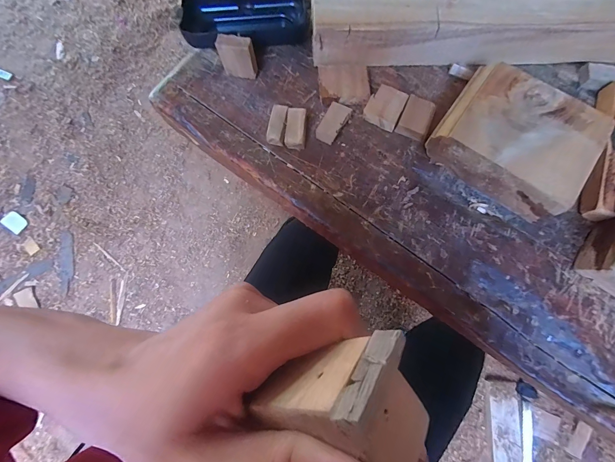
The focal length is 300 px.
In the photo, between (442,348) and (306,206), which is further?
(442,348)

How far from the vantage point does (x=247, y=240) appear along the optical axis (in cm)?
117.4

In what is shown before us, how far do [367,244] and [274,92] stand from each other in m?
0.16

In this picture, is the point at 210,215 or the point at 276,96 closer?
the point at 276,96

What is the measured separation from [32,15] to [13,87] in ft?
1.81

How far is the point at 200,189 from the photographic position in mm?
1224

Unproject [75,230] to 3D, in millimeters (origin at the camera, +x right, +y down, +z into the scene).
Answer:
(-879, -3, 1158)

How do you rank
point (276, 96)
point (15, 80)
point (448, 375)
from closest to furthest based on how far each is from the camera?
point (276, 96), point (448, 375), point (15, 80)

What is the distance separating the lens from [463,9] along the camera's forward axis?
246 mm

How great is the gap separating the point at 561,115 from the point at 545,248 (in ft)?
0.33

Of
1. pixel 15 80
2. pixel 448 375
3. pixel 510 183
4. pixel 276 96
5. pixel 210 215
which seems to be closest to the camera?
pixel 510 183

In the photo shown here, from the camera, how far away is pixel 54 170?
1.23 meters

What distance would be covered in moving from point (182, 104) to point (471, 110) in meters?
0.24

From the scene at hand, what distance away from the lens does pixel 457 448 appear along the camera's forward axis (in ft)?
3.24

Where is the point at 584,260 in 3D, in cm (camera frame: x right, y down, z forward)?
(20.7, 2.2, 21.9)

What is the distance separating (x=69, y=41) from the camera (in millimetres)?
1467

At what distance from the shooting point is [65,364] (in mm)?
165

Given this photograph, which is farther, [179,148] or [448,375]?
[179,148]

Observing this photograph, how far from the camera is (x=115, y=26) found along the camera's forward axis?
1.51 meters

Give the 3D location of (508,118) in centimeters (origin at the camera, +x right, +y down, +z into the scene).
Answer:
(14.8, -8.3, 21.6)

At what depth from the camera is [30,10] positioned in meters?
1.60

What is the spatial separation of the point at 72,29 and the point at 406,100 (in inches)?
77.97

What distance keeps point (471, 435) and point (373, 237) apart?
113.8 centimetres
